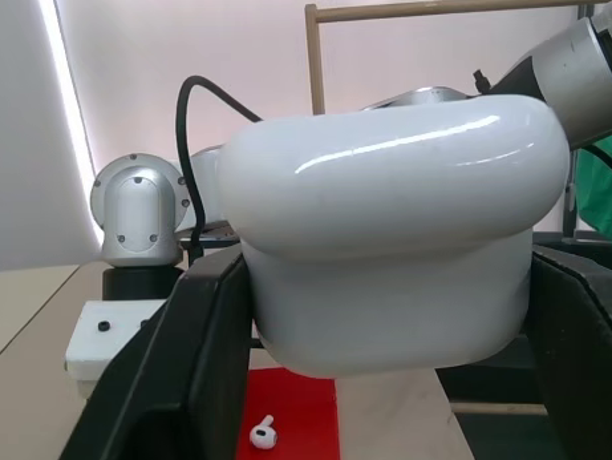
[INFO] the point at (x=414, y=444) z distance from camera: 32.1 cm
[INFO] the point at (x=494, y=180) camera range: 7.3 cm
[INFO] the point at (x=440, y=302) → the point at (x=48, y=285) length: 66.0 cm
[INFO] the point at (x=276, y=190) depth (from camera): 7.6 cm
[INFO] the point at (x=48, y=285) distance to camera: 65.3 cm
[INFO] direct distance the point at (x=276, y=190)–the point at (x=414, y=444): 29.2 cm
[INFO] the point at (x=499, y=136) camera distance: 7.4 cm
